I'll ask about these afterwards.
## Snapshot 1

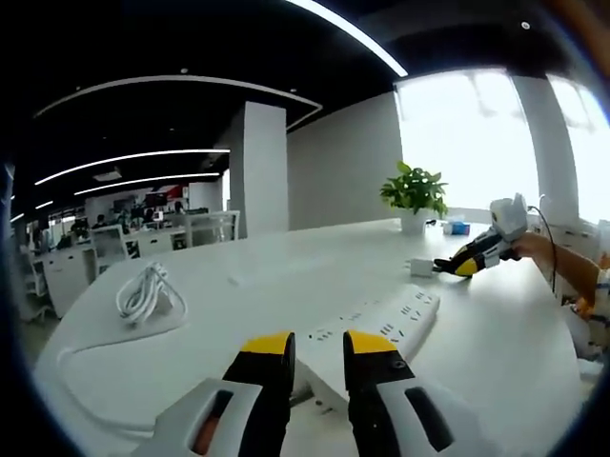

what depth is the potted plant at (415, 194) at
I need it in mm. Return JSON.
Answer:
{"estimate_mm": 852}
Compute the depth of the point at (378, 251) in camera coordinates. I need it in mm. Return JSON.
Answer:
{"estimate_mm": 597}
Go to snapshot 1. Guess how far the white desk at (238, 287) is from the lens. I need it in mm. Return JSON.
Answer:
{"estimate_mm": 367}
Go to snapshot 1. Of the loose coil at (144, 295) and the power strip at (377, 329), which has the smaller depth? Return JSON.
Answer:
{"estimate": "power strip"}
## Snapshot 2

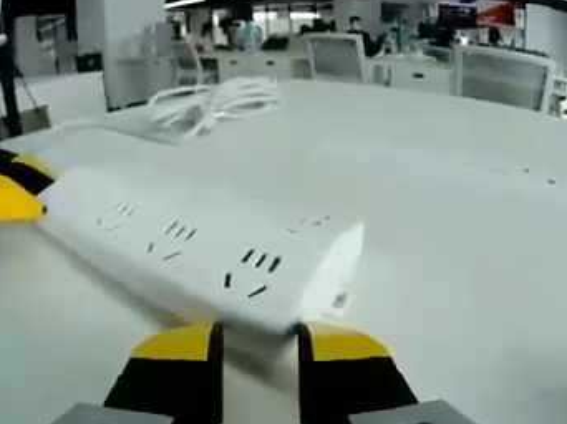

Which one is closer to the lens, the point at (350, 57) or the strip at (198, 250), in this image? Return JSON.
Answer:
{"estimate": "strip at (198, 250)"}
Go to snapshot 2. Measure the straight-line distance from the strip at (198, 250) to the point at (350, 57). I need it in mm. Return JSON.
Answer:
{"estimate_mm": 2239}
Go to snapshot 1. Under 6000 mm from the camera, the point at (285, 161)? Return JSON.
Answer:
{"estimate": true}
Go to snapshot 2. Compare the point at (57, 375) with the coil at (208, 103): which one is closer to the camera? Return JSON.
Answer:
{"estimate": "point at (57, 375)"}
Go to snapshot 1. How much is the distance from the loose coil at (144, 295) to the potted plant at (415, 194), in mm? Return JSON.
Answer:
{"estimate_mm": 1018}
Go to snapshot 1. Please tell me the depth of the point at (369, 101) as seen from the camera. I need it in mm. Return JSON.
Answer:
{"estimate_mm": 2344}
